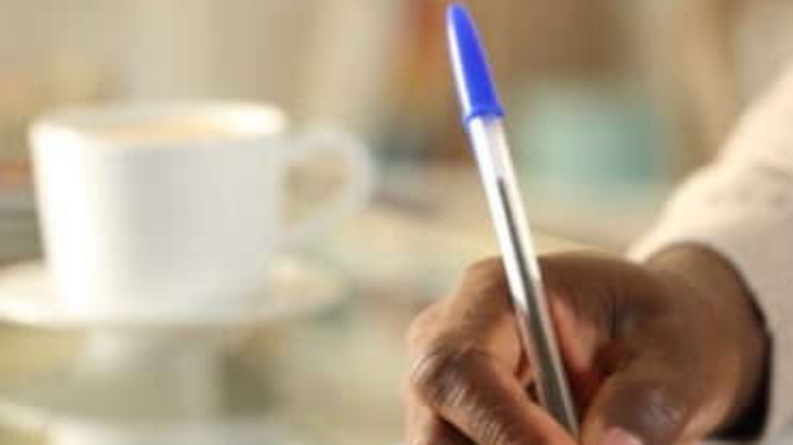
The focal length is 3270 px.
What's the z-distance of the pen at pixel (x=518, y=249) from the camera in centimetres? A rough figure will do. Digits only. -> 81
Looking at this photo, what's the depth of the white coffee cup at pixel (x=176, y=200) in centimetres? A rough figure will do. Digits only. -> 105
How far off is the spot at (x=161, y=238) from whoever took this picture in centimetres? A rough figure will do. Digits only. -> 105
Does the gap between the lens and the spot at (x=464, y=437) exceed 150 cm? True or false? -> False.
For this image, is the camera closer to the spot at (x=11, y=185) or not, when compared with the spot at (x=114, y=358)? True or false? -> False.
